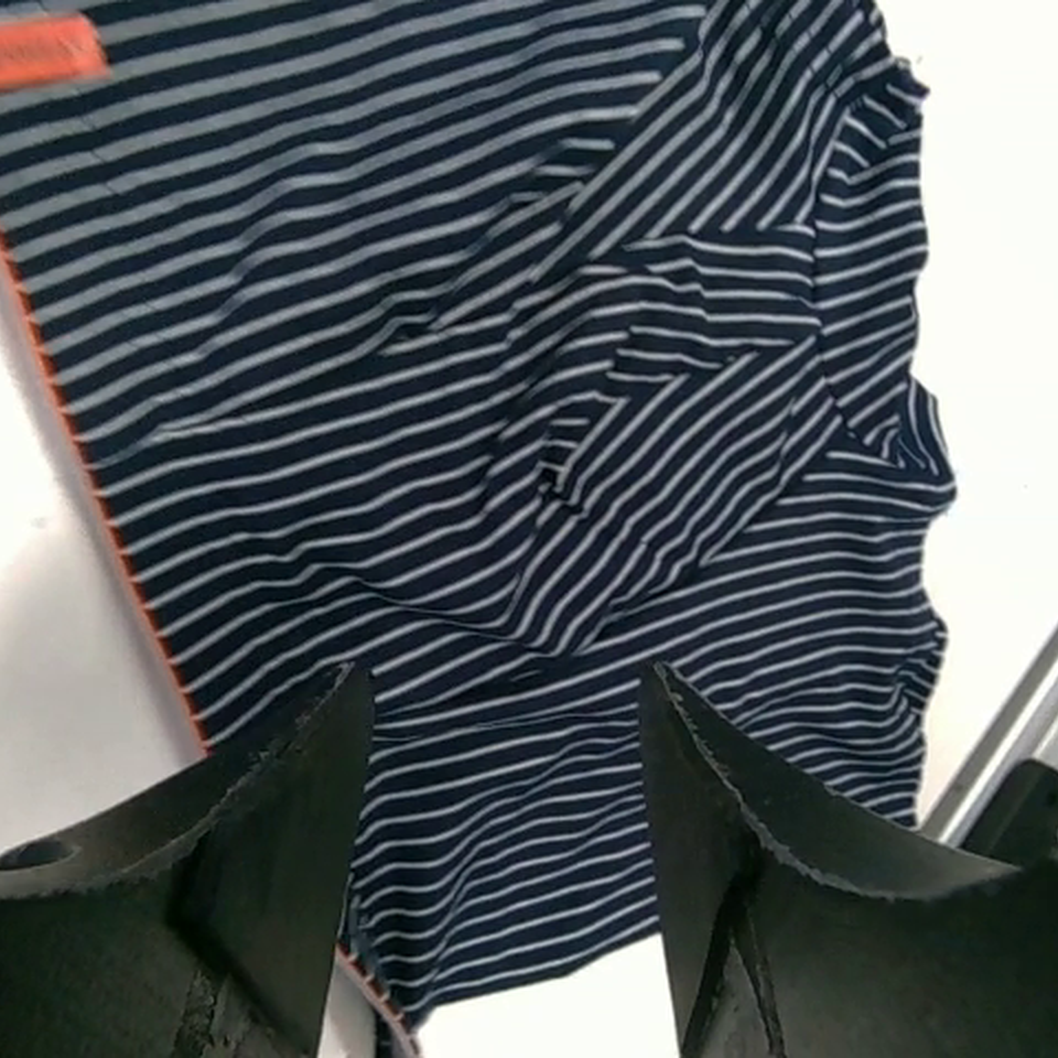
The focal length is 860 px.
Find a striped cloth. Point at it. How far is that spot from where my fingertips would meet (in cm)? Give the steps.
Where the fingertips would meet: at (508, 678), depth ≈ 14.8 cm
Striped cloth: at (477, 331), depth ≈ 21.0 cm
Forward = object depth − fingertip depth = 21.0 − 14.8 = 6.2 cm
Right of the fingertips ≈ -1.1 cm
Down from the fingertips ≈ -7.4 cm
Straight-line distance = √(forward² + right² + down²) = √(6.2² + (-1.1)² + (-7.4)²) = 9.7 cm
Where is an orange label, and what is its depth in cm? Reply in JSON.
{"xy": [49, 49], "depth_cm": 16.7}
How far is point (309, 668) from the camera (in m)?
0.212
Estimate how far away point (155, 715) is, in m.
0.201
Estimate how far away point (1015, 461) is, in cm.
29.5
